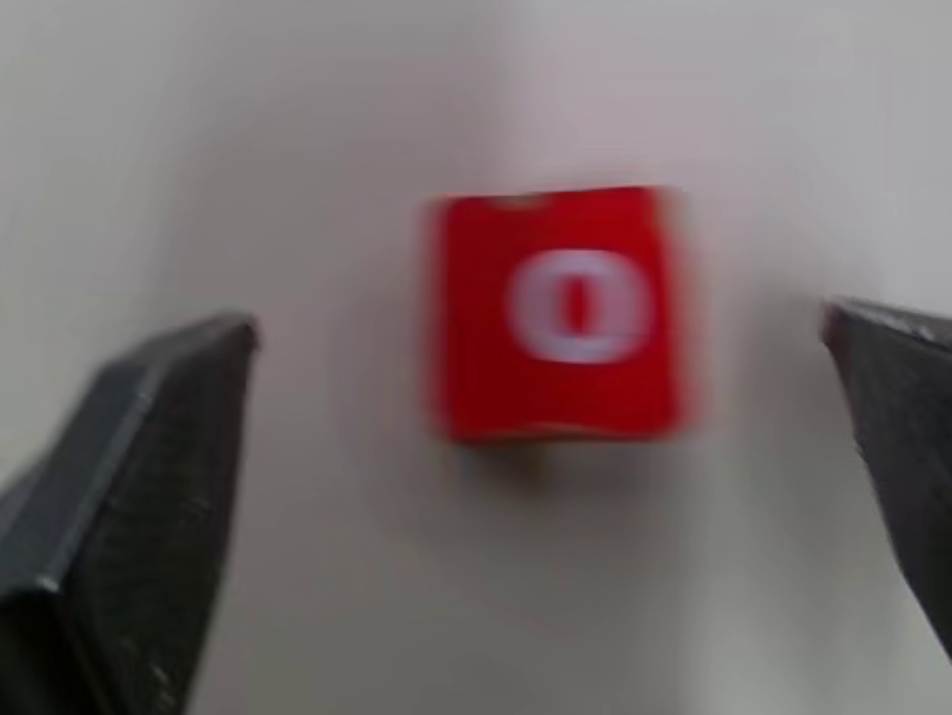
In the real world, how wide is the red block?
1.1 inches
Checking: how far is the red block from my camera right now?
3.8 inches
